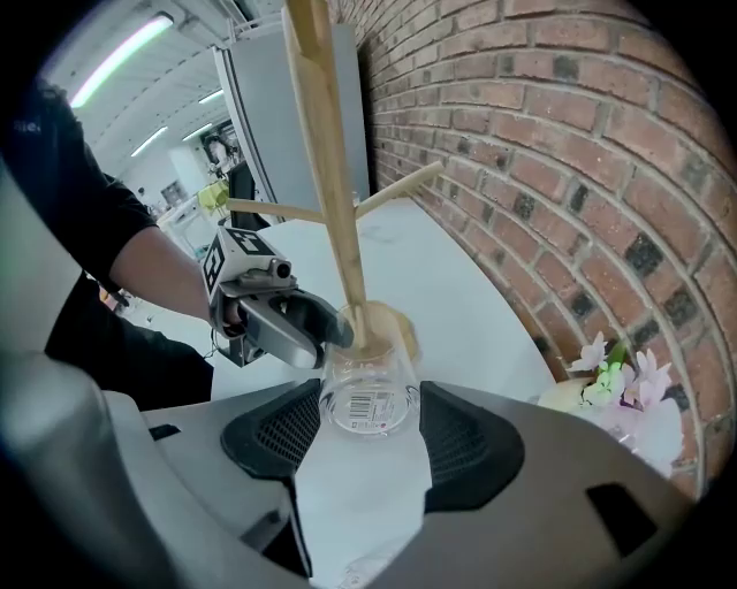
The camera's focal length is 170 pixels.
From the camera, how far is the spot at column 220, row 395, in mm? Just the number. 234
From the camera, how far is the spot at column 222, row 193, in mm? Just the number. 2187
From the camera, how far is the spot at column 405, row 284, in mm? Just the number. 355
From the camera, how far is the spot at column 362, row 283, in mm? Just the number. 159
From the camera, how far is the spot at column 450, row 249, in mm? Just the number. 415
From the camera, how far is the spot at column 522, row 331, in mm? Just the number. 264
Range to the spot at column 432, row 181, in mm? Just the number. 445
